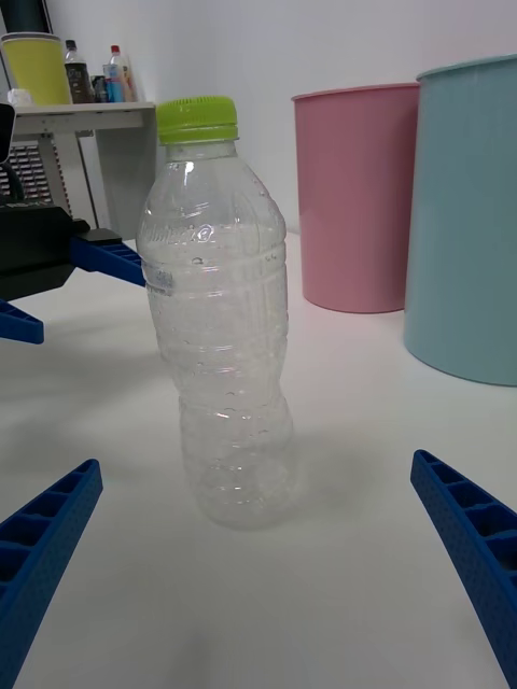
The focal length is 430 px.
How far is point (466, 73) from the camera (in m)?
0.261
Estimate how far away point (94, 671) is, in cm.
16.8
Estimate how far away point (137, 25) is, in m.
1.398
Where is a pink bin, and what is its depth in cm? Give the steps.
Position in the image: (354, 164)
Edge pixels: (355, 88), (367, 311)
Size in pixels = √((367 − 355)² + (311 − 88)²) = 223 px
Actual size ≈ 21.8 cm
Depth = focal length × actual size ÷ size in pixels = 430 × 21.8 ÷ 223 = 42.0 cm
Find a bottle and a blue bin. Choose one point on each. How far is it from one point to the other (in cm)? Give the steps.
Bottle: at (212, 252), depth ≈ 15.8 cm
Blue bin: at (462, 269), depth ≈ 30.9 cm
Difference across the image ≈ 17.0 cm
Depth difference = 30.9 − 15.8 = 15.1 cm
Straight-line distance = √(difference across the image² + depth difference²) = √(17.0² + 15.1²) = 22.7 cm
